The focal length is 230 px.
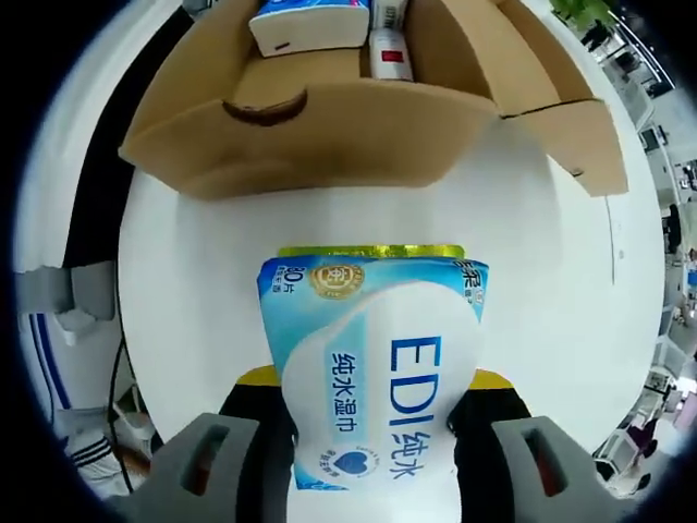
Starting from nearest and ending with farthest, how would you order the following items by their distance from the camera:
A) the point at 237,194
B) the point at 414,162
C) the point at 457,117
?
the point at 457,117
the point at 414,162
the point at 237,194

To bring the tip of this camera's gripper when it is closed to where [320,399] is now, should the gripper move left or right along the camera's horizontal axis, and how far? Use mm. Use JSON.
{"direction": "left", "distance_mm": 26}

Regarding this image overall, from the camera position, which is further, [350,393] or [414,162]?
[414,162]

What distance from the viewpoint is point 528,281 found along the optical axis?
0.15m

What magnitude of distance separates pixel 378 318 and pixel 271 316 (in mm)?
36

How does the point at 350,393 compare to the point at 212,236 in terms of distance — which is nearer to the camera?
the point at 350,393

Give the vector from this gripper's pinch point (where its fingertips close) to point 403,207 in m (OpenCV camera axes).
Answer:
(0.012, -0.093, 0.015)

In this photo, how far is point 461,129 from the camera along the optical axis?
68 mm

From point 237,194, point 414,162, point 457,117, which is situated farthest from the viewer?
point 237,194

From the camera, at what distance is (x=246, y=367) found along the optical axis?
133 millimetres

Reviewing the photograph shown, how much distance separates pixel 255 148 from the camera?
0.08 metres

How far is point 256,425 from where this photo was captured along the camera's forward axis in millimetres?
53

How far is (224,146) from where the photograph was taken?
2.73 inches

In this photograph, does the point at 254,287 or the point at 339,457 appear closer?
the point at 339,457

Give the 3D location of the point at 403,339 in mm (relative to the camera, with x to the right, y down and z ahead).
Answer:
(12, 23, 68)

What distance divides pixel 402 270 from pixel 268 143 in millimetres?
70

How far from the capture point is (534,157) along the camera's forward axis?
0.15 meters

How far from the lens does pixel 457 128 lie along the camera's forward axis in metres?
0.07

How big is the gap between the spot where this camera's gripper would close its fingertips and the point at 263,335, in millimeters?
79

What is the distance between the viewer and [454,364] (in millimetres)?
71

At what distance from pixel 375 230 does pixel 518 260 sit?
114 millimetres

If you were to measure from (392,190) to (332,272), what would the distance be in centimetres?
8.9

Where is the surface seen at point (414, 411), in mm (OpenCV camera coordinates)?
(17, 51, 68)

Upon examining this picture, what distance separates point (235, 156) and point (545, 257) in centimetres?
22.5

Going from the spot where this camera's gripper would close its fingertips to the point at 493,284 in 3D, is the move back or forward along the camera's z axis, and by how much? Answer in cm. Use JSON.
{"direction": "forward", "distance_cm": 2.0}

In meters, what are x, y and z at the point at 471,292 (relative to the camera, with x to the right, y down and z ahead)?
(0.037, 0.009, 0.076)

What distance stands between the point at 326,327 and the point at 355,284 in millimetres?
16
